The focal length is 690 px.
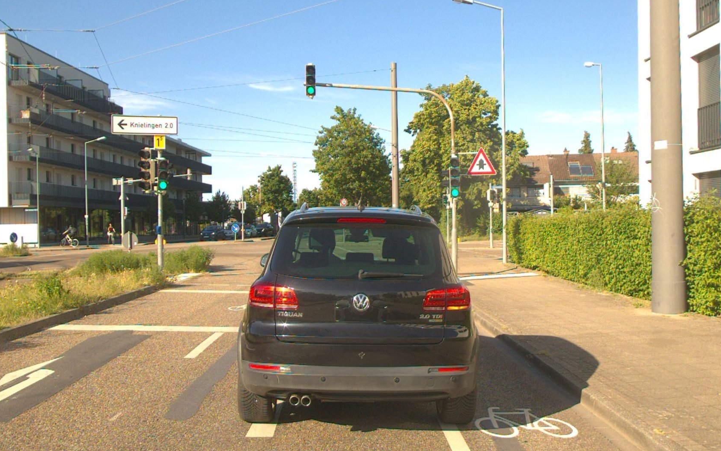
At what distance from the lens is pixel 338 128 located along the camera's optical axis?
2707 inches

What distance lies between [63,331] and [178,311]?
2680 millimetres

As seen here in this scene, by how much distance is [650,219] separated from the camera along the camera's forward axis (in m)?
12.1

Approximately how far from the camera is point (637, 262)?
12.8m

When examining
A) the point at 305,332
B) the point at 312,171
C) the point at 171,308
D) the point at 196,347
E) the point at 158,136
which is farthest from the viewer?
the point at 312,171

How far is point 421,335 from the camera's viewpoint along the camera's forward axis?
475 cm

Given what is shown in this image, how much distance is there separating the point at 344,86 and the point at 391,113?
3240cm

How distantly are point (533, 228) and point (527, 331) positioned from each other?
433 inches

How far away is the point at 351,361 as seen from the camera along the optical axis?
4594mm

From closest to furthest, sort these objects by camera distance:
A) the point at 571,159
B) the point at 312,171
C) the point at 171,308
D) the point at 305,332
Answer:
1. the point at 305,332
2. the point at 171,308
3. the point at 312,171
4. the point at 571,159

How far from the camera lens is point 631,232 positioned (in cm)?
1302

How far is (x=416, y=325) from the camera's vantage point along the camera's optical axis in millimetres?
4729

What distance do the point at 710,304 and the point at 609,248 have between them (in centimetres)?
359

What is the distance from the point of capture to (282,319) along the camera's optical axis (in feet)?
15.7

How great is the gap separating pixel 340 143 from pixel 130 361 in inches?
2338

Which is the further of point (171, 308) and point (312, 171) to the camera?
point (312, 171)

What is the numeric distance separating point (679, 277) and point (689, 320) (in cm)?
101

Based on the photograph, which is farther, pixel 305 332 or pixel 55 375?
pixel 55 375

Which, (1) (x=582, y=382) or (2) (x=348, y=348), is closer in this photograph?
(2) (x=348, y=348)

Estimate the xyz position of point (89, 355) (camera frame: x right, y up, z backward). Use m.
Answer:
(-3.11, -1.42, -8.06)

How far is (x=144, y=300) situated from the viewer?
45.4 feet

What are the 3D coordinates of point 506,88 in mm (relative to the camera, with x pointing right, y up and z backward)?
(4994, 4473, -23597)

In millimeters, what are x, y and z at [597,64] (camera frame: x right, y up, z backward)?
(11001, 7122, -31944)
